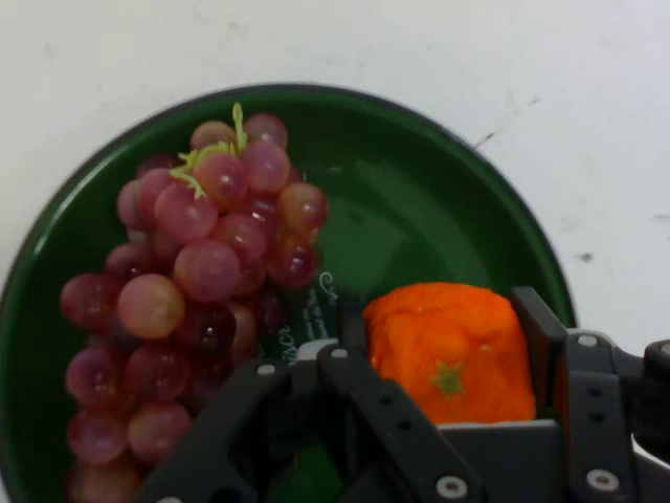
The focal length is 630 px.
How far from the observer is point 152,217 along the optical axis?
0.22 meters

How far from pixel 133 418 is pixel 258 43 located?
0.612 feet

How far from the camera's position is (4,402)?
231 millimetres

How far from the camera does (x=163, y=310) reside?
0.20m

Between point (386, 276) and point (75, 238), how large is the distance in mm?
129

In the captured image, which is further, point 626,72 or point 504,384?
point 626,72

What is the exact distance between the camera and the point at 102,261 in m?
0.27

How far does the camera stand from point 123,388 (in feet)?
0.68

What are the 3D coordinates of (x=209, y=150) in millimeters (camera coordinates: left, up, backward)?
(47, 38, -238)

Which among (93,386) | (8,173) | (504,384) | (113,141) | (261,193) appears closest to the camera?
(504,384)

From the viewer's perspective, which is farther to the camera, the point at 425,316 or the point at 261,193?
the point at 261,193

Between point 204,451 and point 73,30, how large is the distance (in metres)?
0.26

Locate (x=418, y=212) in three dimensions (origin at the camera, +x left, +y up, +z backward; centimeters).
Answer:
(-3.7, 1.7, -28.1)

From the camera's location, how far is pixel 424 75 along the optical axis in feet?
1.00

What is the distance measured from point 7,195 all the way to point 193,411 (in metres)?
0.14

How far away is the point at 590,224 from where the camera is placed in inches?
11.40

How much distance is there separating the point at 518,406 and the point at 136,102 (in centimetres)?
22.2

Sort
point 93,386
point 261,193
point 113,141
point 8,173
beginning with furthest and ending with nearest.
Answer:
point 8,173, point 113,141, point 261,193, point 93,386

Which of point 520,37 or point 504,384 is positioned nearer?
point 504,384

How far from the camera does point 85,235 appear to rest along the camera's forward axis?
258 millimetres

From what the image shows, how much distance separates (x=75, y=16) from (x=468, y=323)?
0.25 m

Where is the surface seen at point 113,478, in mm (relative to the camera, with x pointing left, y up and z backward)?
(75, -77, -215)

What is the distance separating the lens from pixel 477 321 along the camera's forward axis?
17.5cm
